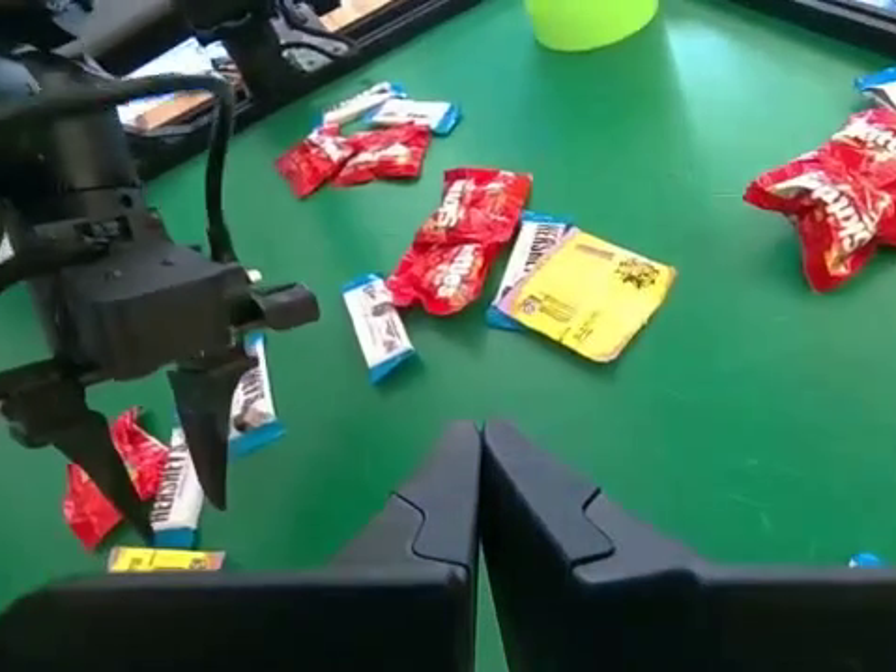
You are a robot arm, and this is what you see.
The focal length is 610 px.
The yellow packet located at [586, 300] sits 35 cm from the camera.
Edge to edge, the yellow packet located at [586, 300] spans 7 cm.
